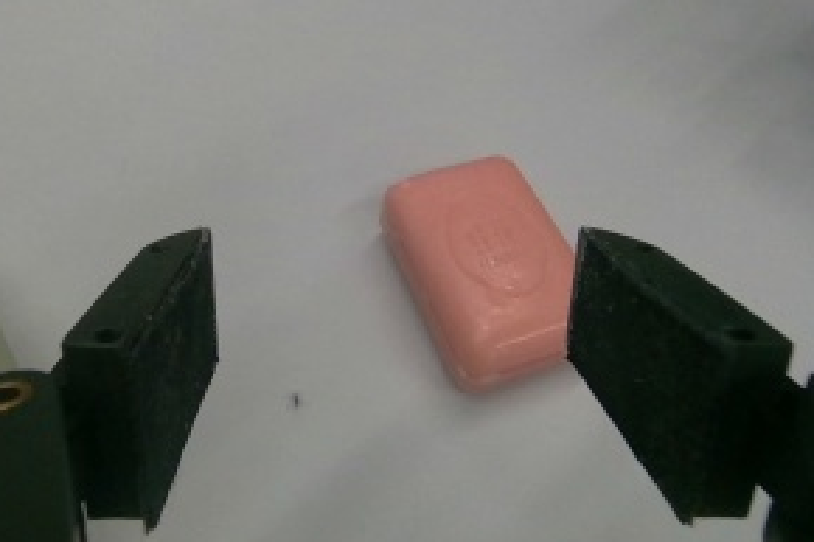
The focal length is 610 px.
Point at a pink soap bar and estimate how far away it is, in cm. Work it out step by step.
Location: (478, 242)
Endpoints: (444, 170), (536, 369)
Span in the image = √((536 − 444)² + (369 − 170)²) = 219 px
True span ≈ 7.6 cm
Depth = focal length × true span ÷ span in the image = 610 × 7.6 ÷ 219 = 21.2 cm
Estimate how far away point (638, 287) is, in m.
0.083
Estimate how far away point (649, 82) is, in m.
0.291
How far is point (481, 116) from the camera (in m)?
0.277
